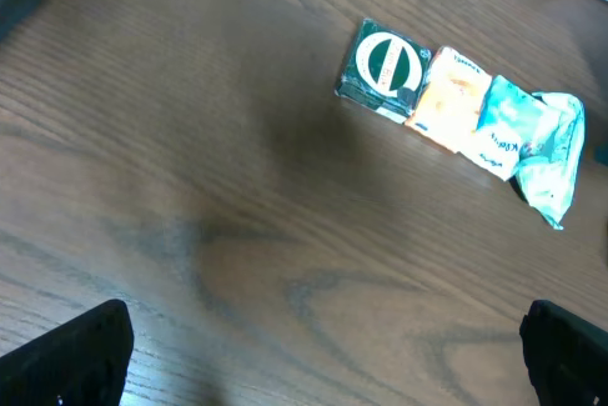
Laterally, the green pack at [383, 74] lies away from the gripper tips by 1.8 inches to the right.
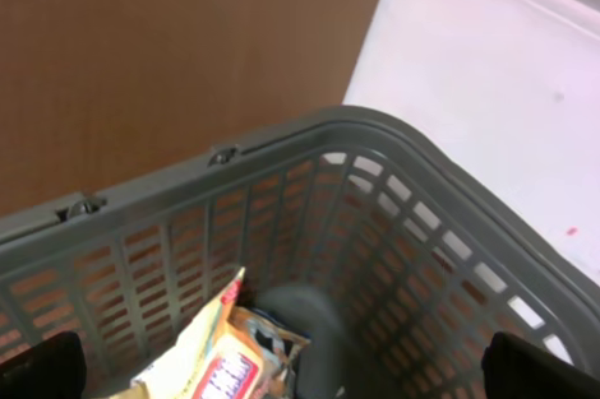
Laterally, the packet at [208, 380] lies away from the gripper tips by 2.5 inches to the left.
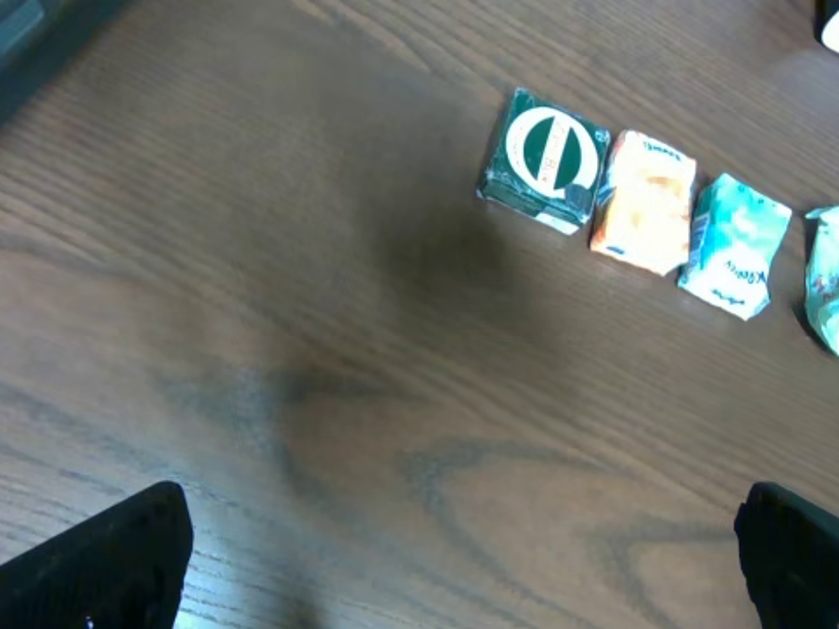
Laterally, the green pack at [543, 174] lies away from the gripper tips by 1.8 inches to the right.
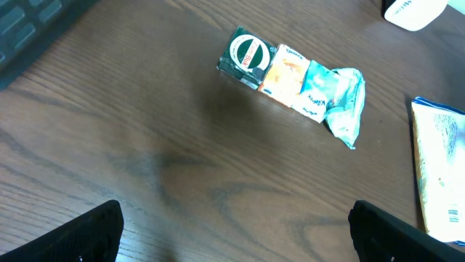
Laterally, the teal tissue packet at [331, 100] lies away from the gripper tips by 5.2 inches to the right.
